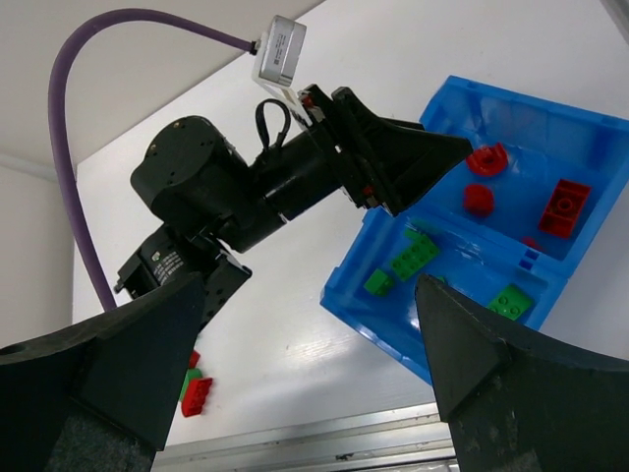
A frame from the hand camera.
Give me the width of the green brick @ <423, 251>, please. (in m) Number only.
0.032

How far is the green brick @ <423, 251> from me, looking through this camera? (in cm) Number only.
50.1

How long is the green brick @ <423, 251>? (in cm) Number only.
6.3

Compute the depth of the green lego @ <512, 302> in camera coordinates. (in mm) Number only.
436

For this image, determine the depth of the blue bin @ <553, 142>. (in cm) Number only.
42.9

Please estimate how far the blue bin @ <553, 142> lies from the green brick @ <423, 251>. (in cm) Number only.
19.4

